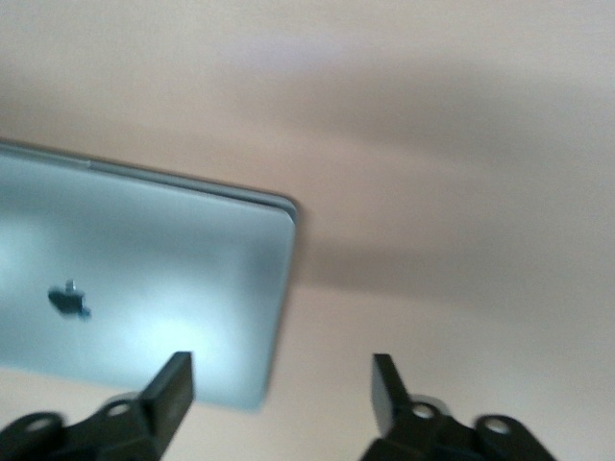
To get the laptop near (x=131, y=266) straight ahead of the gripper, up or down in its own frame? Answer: up
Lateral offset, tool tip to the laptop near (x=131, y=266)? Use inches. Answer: left by 4.3 in
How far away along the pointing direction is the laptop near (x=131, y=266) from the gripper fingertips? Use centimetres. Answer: 9.1 cm
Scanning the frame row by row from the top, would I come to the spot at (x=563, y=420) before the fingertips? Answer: no
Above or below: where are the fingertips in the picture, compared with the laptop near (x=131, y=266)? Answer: below
